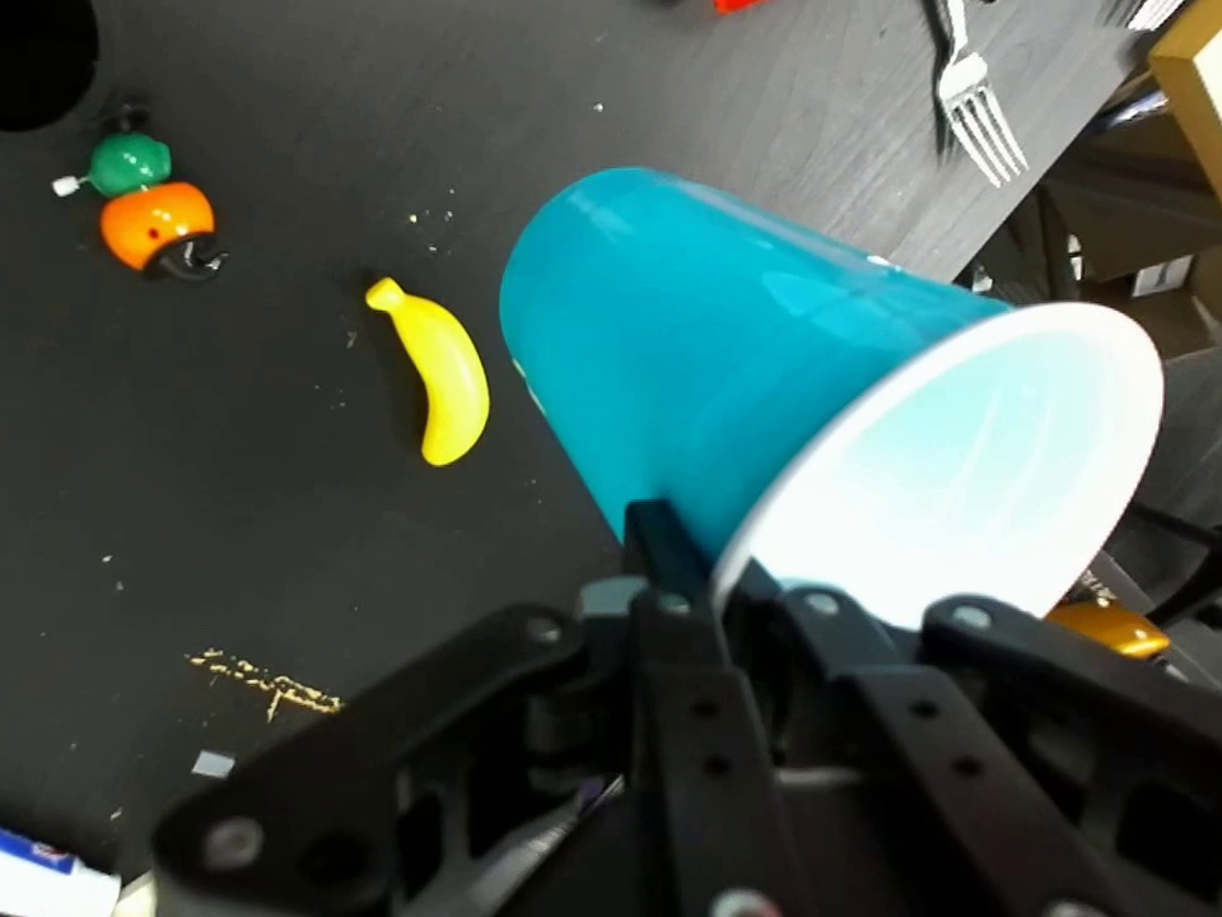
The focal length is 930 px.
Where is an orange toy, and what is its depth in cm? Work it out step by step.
Pixel: (161, 218)
Opposite edges: (107, 245), (214, 226)
Size in the image = √((214 − 107)² + (245 − 226)²) = 109 px
Real size ≈ 4.0 cm
Distance = focal length × real size ÷ size in the image = 930 × 4.0 ÷ 109 = 34.1 cm
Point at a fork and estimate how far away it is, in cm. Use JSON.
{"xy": [975, 119], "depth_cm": 47.7}
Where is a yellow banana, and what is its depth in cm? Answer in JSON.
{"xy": [438, 341], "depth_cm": 43.1}
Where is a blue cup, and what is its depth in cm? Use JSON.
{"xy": [704, 326], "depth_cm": 16.7}
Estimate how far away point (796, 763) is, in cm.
11.3
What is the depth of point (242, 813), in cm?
8.9
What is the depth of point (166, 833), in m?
0.086
